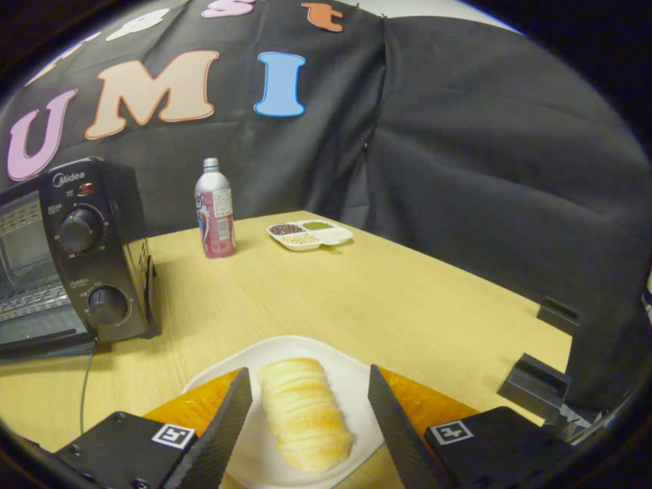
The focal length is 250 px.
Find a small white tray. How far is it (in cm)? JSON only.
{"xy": [333, 236], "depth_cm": 50.2}
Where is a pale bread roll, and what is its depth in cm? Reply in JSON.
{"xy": [306, 424], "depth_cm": 13.0}
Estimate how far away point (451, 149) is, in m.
0.584
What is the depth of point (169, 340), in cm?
23.1
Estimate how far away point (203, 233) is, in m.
0.418
